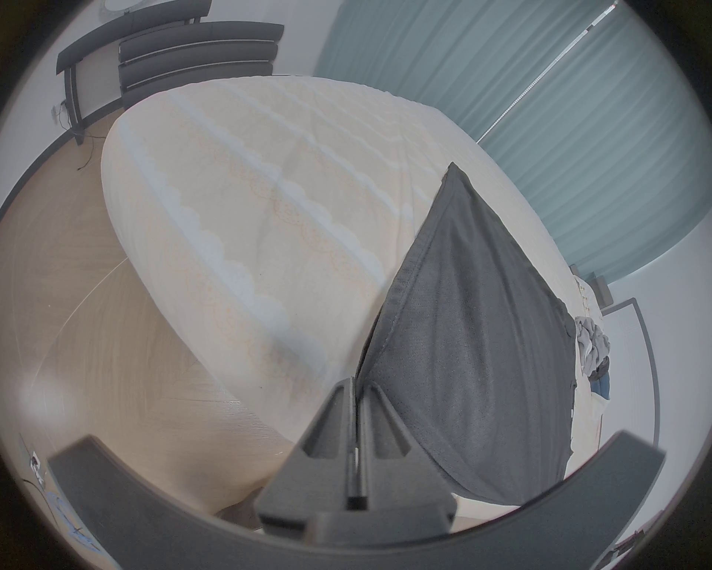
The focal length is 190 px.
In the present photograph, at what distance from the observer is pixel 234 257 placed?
0.104 m

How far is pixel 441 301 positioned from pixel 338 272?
0.090 metres

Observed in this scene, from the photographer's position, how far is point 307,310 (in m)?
0.111

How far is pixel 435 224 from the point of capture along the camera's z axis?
0.191m

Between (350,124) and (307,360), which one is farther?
(350,124)

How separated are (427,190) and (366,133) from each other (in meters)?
0.130

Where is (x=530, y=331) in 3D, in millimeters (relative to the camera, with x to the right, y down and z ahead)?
(251, 66, 213)

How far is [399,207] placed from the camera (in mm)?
186

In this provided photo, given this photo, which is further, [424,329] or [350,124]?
[350,124]

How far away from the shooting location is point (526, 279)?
27.1 cm

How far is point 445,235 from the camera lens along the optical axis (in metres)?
0.191

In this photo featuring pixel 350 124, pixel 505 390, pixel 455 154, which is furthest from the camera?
pixel 455 154

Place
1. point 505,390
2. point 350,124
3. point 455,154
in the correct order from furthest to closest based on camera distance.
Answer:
point 455,154 → point 350,124 → point 505,390

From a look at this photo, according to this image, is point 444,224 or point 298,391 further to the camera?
point 444,224

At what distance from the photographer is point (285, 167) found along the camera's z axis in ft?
0.478

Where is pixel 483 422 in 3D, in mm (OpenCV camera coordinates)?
(111, 119, 125)

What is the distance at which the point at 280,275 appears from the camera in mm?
112

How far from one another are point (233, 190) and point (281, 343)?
114mm

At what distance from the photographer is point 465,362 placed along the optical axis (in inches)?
5.47

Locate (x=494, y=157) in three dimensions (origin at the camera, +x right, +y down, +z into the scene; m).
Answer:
(0.997, -0.920, 1.027)

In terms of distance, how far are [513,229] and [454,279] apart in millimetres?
371

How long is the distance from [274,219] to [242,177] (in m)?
0.050

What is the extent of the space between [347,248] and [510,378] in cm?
21.6
